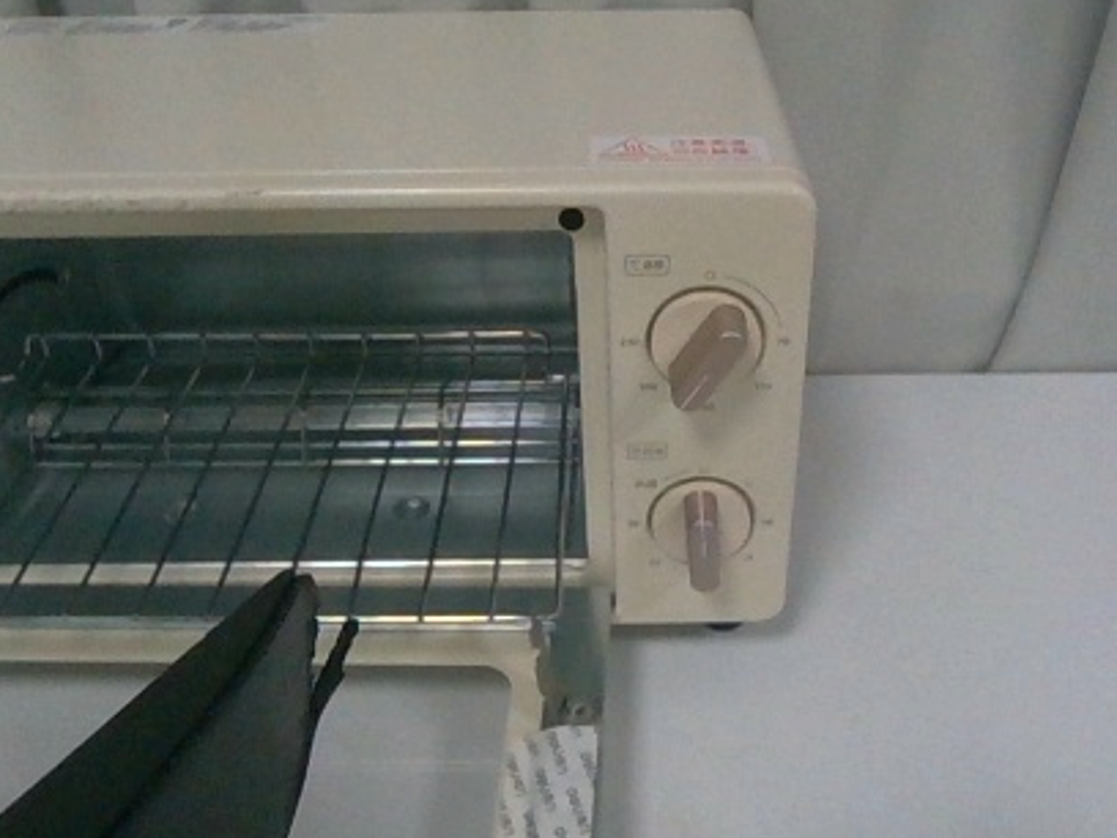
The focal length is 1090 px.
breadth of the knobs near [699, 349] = 3.4 cm
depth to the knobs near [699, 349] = 33.3 cm
